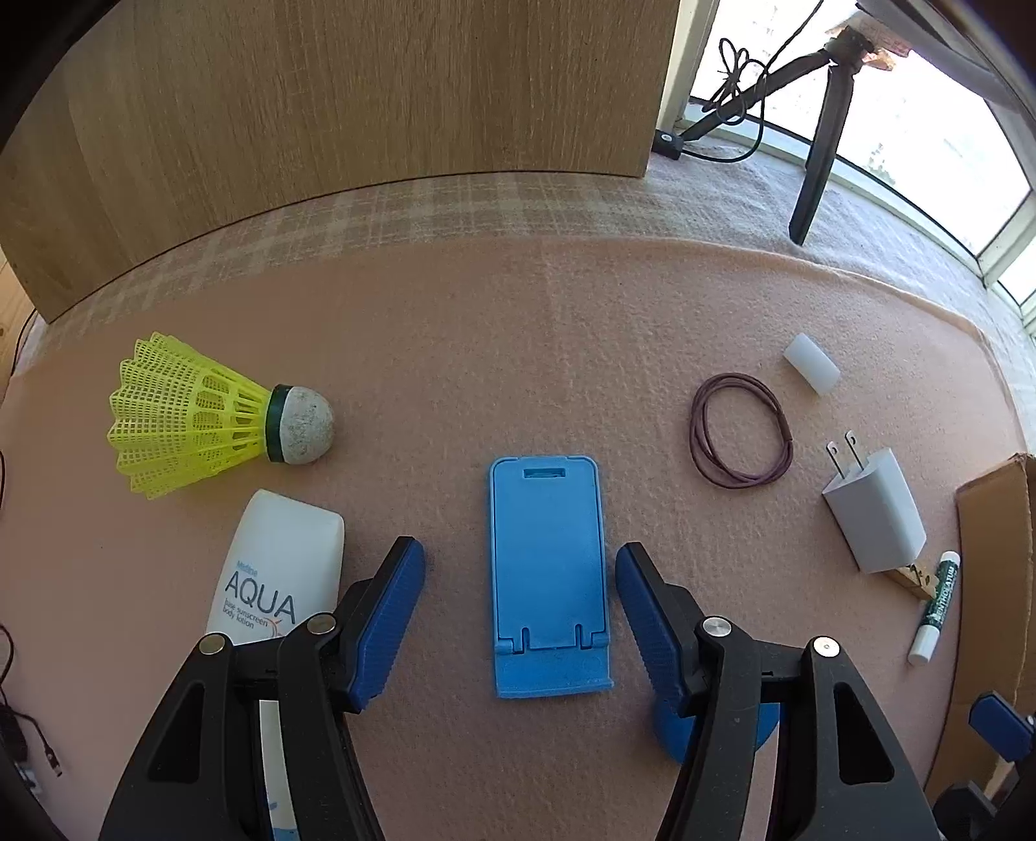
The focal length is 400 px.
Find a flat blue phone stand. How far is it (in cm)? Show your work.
Pixel: (548, 573)
Opposite edges: (491, 579), (607, 573)
Size in pixels = √((607 - 491)² + (579 - 573)²) = 116 px
Physical size ≈ 3.7 cm
Distance = focal length · physical size / size in pixels = 400 · 3.7 / 116 = 12.8 cm
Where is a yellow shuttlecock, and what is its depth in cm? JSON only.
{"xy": [214, 418], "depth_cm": 10.0}
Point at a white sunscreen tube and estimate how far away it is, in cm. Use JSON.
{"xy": [279, 570], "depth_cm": 9.8}
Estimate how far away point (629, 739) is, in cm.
10.3
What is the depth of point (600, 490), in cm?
13.5
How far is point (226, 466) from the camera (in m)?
0.114
